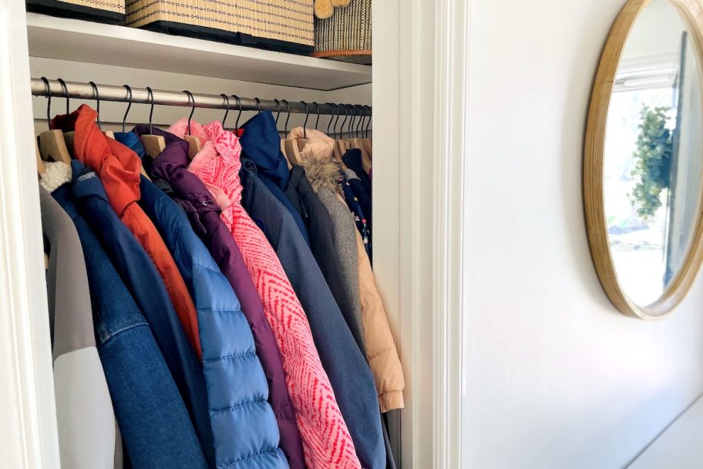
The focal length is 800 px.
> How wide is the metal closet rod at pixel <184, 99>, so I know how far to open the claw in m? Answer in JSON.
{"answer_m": 0.03}
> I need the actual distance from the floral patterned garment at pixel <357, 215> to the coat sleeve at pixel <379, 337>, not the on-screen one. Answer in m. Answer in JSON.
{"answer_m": 0.32}
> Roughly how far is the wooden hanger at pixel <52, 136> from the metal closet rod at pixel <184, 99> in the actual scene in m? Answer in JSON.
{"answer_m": 0.35}
